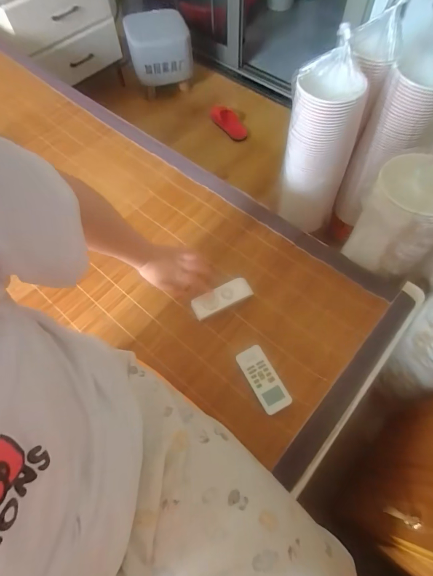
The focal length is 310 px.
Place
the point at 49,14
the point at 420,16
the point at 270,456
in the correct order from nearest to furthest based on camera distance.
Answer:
the point at 270,456, the point at 420,16, the point at 49,14

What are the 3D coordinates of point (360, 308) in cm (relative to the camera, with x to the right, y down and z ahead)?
(30.4, 5.1, 62.7)

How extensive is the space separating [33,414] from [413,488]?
555mm

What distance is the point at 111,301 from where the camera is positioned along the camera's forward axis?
69.7 centimetres

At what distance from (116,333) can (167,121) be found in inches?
57.86

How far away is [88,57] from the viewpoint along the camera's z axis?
5.144ft

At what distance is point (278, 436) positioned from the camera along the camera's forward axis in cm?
51.9

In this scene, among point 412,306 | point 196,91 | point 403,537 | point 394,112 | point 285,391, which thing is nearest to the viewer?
point 403,537

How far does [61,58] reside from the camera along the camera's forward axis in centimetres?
153.8

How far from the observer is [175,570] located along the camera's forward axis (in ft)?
1.090

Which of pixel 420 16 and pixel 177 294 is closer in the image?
pixel 177 294

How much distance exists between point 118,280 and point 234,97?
1.392m

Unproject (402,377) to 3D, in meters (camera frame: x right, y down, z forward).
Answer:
(0.449, 0.223, 0.694)

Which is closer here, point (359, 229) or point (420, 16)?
point (359, 229)

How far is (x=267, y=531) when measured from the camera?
1.113 feet

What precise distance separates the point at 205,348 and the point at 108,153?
0.652 m

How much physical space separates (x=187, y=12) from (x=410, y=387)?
2.231 metres

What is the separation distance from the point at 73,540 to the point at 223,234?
622 mm

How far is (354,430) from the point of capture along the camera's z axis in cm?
93.7

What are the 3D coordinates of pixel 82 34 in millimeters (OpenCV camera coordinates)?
(-559, -1057, 1507)

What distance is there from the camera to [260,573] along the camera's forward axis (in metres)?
0.315

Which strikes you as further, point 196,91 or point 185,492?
point 196,91

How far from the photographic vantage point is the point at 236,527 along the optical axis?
336 mm
